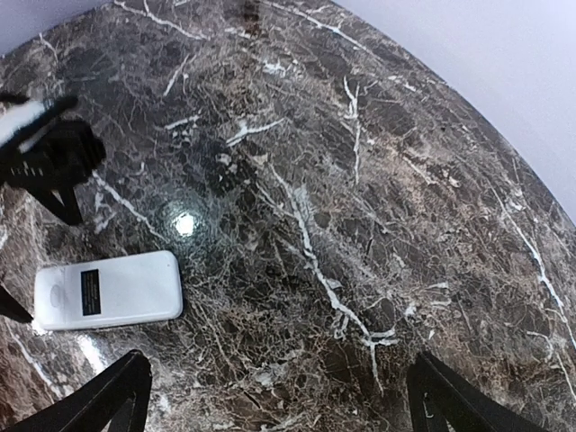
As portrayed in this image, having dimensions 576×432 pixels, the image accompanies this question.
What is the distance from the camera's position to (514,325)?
0.810 ft

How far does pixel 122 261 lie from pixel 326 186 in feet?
0.638

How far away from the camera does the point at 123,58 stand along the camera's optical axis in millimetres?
357

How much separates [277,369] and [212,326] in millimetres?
60

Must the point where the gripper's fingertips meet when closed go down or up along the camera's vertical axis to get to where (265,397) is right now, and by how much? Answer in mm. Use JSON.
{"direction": "down", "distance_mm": 84}

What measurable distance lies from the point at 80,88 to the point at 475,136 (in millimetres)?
541

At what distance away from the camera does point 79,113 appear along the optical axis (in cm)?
30.7

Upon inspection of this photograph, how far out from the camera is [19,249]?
8.98 inches

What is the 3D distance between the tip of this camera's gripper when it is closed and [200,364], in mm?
146

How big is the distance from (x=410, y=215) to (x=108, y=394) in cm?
29.0

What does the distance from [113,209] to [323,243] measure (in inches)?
7.68

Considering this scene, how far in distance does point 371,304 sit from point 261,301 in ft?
0.303

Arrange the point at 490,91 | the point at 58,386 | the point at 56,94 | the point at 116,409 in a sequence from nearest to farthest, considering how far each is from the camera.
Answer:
the point at 116,409, the point at 58,386, the point at 56,94, the point at 490,91

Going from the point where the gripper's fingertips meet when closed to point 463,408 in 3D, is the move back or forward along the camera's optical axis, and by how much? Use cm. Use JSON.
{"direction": "back", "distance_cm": 3.5}

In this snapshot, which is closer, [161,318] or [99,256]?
[161,318]

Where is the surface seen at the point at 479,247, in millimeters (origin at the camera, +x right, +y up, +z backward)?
(214, -32, -283)

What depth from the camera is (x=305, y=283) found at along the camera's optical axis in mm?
249

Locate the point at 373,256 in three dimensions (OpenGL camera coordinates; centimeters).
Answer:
(8.4, -3.6, -26.6)

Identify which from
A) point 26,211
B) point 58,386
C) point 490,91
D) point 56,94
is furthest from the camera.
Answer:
point 490,91

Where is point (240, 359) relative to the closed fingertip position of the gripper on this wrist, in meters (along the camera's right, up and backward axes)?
(-0.030, -0.057, -0.124)

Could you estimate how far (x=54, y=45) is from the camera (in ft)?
1.226

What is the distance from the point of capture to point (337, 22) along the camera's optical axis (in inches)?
17.53

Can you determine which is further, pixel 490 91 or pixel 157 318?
pixel 490 91

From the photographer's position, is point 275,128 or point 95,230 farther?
point 275,128

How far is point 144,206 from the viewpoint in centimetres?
26.4

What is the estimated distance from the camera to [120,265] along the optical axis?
22.0cm

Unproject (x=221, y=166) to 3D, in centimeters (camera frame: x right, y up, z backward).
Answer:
(-5.5, 4.8, -29.1)
